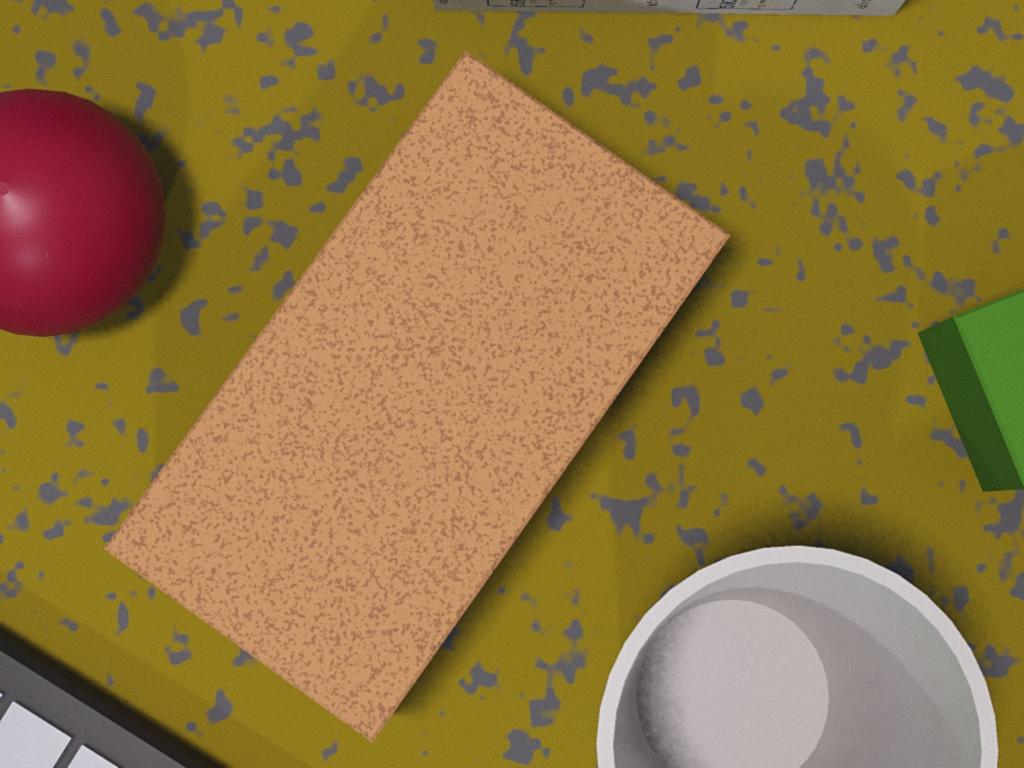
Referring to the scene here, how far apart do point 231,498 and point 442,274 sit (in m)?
0.066

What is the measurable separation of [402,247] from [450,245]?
0.034 ft

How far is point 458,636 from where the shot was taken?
404 millimetres

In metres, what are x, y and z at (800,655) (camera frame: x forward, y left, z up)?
(0.400, -0.069, -0.065)

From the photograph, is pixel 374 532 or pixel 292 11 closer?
pixel 374 532

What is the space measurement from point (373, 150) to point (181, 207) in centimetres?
5.0

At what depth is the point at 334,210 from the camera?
16.24 inches

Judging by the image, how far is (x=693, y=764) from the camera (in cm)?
39.7

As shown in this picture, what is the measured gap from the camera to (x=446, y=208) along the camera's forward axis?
1.180 ft

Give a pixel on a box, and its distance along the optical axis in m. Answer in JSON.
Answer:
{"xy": [417, 395], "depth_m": 0.356}

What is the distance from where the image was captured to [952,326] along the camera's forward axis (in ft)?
1.245

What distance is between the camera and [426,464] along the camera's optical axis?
1.165ft

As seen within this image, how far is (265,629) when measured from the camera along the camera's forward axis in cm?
35.2

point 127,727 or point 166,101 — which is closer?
point 127,727

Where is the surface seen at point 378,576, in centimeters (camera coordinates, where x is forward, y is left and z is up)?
(35.3, 2.8, -4.1)

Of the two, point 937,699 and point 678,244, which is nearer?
point 937,699

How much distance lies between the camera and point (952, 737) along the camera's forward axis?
0.323 meters

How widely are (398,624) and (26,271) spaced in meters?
0.111
